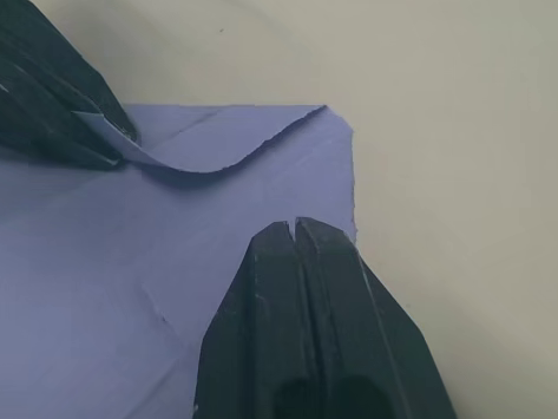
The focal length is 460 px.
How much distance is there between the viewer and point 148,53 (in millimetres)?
130

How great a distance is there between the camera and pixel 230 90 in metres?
0.122

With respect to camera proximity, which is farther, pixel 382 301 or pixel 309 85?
pixel 309 85

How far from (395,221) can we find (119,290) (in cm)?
6.2

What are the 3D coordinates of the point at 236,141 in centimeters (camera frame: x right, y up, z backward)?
(-1.1, 1.8, -12.0)

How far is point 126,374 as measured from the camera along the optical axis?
0.284 ft

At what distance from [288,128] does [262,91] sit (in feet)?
0.044

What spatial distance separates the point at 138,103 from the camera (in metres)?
0.117

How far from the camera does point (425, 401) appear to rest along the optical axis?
58 mm

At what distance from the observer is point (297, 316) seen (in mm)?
65

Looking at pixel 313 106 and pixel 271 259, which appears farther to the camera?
pixel 313 106

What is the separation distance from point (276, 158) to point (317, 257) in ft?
0.158

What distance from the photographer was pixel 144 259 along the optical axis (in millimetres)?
102

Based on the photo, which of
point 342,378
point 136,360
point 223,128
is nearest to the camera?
point 342,378

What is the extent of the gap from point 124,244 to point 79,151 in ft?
0.076

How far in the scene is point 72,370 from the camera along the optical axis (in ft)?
0.284

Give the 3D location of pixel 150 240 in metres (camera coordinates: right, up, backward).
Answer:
(-0.030, -0.007, -0.105)

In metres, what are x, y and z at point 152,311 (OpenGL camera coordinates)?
(-0.026, -0.021, -0.094)

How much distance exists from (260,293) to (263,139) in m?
0.061

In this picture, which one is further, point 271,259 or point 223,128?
point 223,128

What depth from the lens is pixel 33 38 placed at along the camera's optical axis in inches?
3.76

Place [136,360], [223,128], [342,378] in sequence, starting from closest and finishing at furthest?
[342,378], [136,360], [223,128]

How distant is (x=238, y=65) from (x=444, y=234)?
0.071 metres
